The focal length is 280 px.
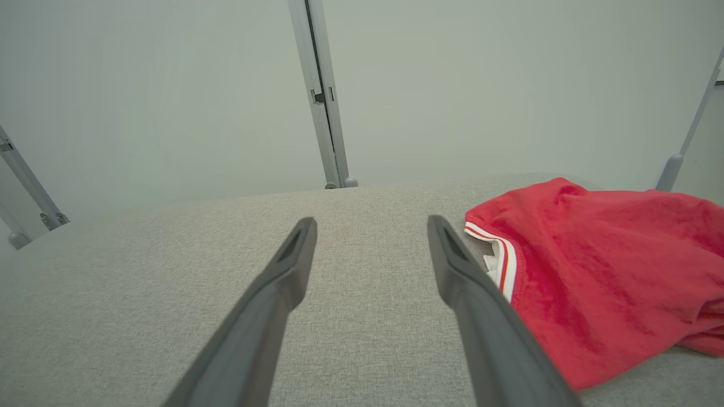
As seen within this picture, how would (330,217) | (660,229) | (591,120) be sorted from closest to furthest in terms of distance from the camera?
(660,229)
(330,217)
(591,120)

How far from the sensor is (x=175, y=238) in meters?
0.419

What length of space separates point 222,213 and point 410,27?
1.914 ft

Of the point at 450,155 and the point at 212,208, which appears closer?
the point at 212,208

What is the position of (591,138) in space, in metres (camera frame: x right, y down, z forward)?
(0.640, -0.178, 0.753)

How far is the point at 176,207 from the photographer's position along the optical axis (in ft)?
1.737

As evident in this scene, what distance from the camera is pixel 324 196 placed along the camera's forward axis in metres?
0.488

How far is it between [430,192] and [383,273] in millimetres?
202

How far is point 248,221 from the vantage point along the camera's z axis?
43.5cm

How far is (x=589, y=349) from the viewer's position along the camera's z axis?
18.8 centimetres

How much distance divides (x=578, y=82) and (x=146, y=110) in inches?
45.30

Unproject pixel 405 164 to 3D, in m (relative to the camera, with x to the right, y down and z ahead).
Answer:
(0.133, -0.112, 0.822)

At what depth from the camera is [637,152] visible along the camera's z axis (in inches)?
30.06

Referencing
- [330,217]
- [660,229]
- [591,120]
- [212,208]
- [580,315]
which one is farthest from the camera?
[591,120]

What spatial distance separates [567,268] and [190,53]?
34.15 inches

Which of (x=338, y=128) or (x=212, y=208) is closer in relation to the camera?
(x=212, y=208)

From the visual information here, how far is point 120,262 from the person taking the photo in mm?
383

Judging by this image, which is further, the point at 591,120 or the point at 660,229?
the point at 591,120

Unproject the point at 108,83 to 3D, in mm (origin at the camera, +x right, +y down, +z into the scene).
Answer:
(-681, -324, 727)

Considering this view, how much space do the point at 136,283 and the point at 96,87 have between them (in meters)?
0.726

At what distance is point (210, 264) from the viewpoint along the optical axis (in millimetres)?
352

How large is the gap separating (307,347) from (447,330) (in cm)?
12.3

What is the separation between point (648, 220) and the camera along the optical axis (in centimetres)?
23.5
